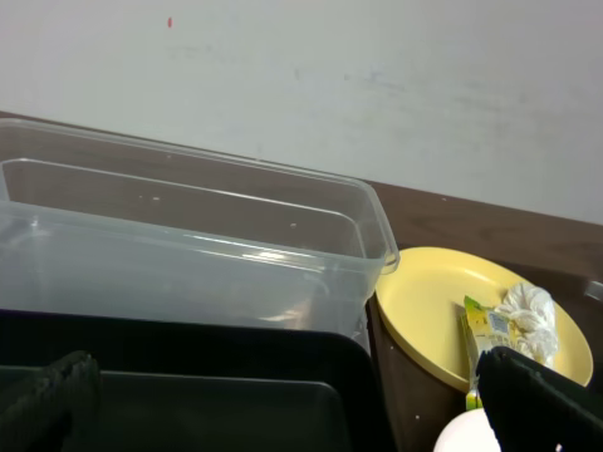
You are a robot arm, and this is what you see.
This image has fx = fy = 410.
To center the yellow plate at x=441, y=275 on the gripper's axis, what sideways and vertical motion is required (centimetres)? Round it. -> 16 cm to the right / 16 cm down.
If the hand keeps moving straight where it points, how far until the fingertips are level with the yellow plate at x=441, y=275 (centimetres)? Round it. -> 29 cm.
